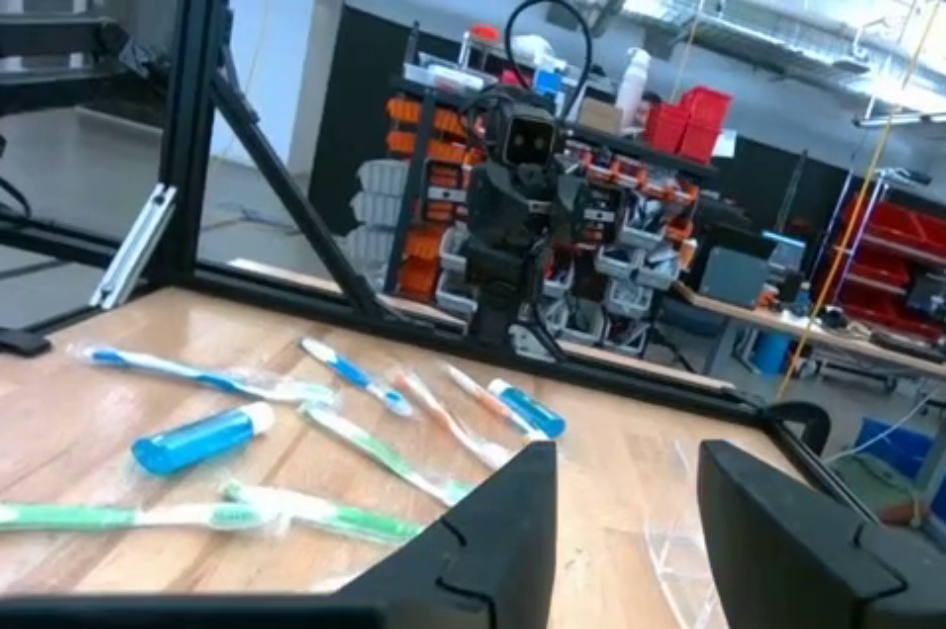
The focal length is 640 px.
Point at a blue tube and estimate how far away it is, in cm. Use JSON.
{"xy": [181, 448], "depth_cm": 39.7}
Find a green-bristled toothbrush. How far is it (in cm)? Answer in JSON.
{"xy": [339, 519], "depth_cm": 39.4}
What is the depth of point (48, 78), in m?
0.701
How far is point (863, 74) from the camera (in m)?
4.914
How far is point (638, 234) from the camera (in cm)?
232.1
